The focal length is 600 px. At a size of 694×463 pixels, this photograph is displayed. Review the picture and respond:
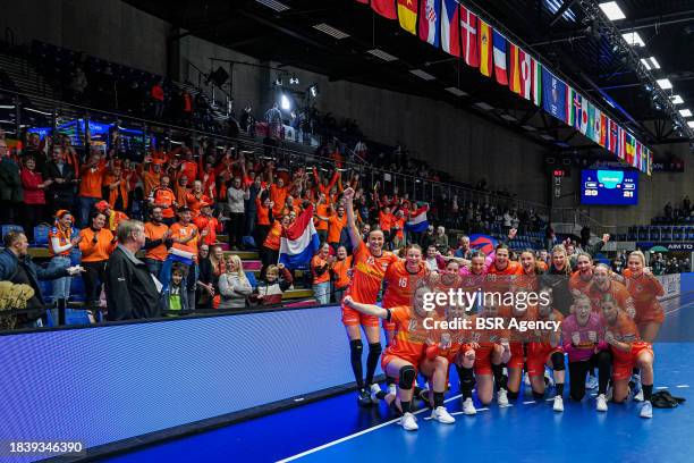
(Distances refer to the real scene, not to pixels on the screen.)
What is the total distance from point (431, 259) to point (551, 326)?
321 cm

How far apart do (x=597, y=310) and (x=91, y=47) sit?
596 inches

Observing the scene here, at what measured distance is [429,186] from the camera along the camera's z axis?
2105 cm

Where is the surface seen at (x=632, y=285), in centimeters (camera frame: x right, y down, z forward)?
(330, 62, 697)

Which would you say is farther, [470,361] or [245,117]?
[245,117]

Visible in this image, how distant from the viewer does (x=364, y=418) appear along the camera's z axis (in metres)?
6.14

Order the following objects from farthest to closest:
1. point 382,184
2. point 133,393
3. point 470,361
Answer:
1. point 382,184
2. point 470,361
3. point 133,393

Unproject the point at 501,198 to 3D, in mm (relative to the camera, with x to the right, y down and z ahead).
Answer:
(7268, -1571, 28266)

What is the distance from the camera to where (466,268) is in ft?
23.7

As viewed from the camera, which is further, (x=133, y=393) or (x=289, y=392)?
(x=289, y=392)

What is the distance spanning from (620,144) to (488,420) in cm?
2001

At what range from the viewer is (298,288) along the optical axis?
11.5 meters

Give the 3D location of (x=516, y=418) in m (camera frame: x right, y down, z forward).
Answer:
(1.72, 1.89, 6.11)

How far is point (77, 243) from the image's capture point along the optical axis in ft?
26.5

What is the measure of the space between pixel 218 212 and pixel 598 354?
8.29 meters

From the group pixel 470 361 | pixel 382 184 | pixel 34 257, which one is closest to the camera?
pixel 470 361

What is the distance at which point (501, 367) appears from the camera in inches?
267

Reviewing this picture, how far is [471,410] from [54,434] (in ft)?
12.7

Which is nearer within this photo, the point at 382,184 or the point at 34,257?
the point at 34,257

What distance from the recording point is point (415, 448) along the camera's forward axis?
5.09 meters

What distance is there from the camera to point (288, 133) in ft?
64.1

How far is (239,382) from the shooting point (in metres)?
6.07

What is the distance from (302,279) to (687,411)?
7.28 metres
